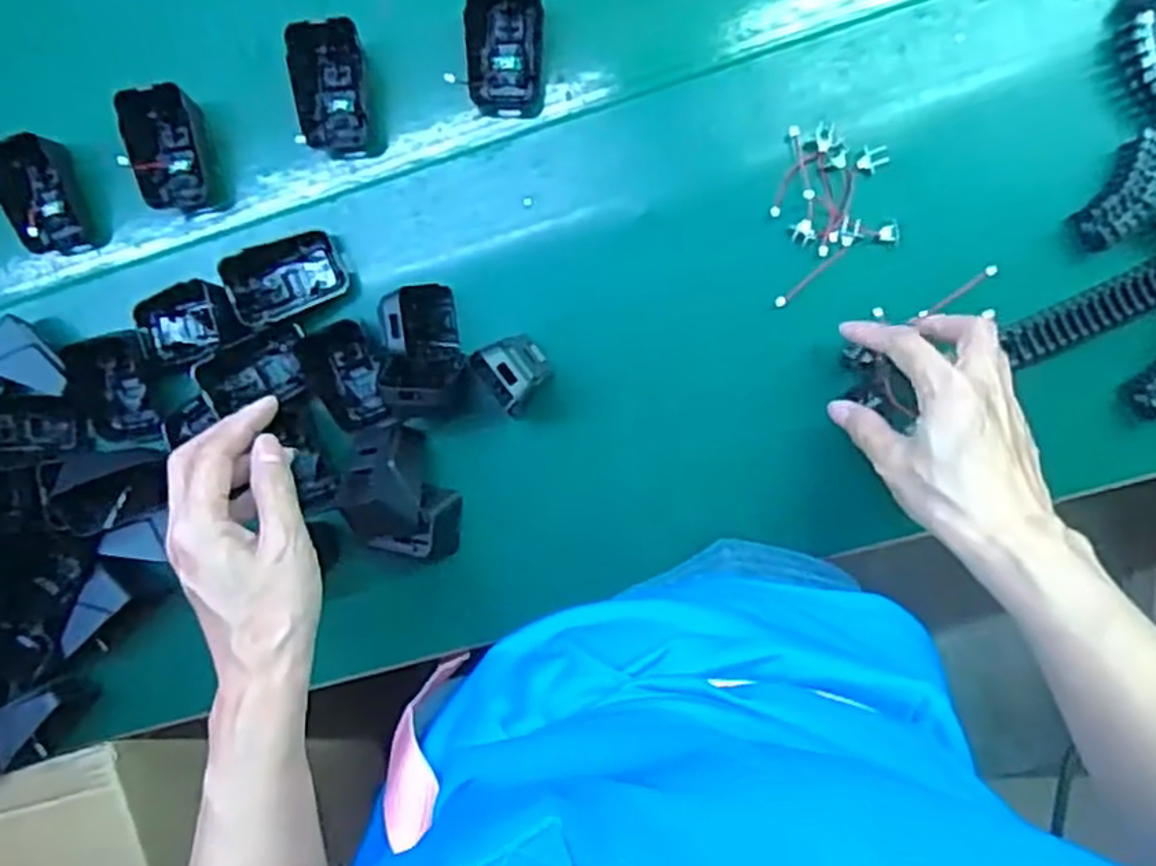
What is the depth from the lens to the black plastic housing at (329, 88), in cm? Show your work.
Opposite edges: (321, 20), (338, 158)
Actual span across the view: about 8.3 cm
Apparent span = sqrt((338 - 321)^2 + (158 - 20)^2) = 139 px
Focal length: about 880 px
Depth = focal length * actual span / apparent span = 880 * 8.3 / 139 = 52.5 cm
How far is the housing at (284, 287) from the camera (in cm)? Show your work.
Opposite edges: (229, 301), (339, 252)
Actual span across the view: about 7.3 cm
Apparent span = sqrt((339 - 229)^2 + (301 - 252)^2) = 120 px
Depth = focal length * actual span / apparent span = 880 * 7.3 / 120 = 53.5 cm
